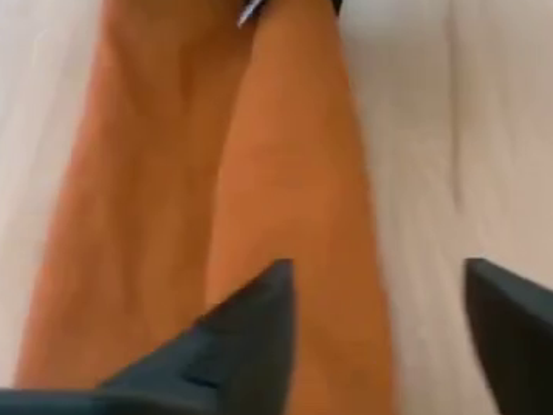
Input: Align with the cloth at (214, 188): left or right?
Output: From what I can see, left.
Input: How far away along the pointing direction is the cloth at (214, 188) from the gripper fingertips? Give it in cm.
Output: 7.2cm more.
